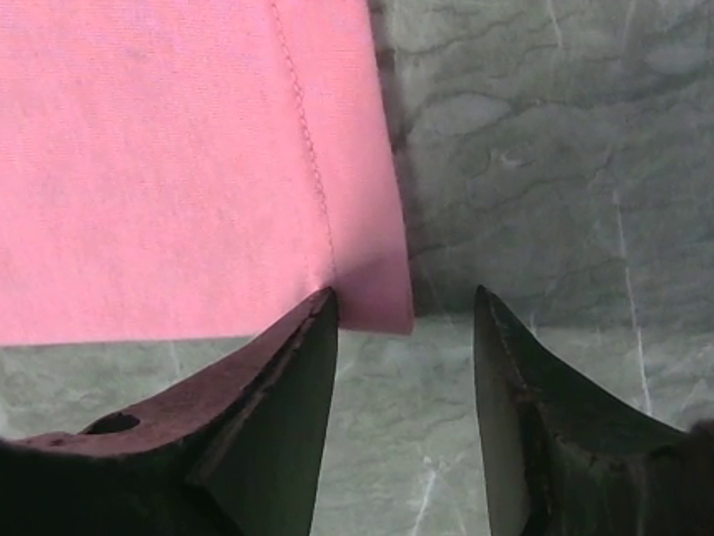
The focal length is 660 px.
[request] How far does point (347, 217) lie from the point of view of this shot?
a: 0.07m b: 0.14m c: 0.02m d: 0.04m
[reply] b
[request] distance camera the desk at (663, 82)
a: 0.06m b: 0.11m
[reply] b
[request] Which of the two, the pink t-shirt at (97, 82) or point (123, 252), is further from the camera?
a: point (123, 252) b: the pink t-shirt at (97, 82)
[reply] a
[request] In this picture, how far from the camera is point (4, 267)?
a: 0.09m b: 0.17m
[reply] b
[request] Find which of point (591, 232) and point (133, 230) lies farther from the camera.
a: point (591, 232) b: point (133, 230)
[reply] b
[request] Compute the depth of point (7, 421) in camera coordinates.
a: 0.20m b: 0.10m
[reply] a
[request] So is point (133, 260) further from the camera than 0.08m, would you say?
a: No b: Yes
[reply] b
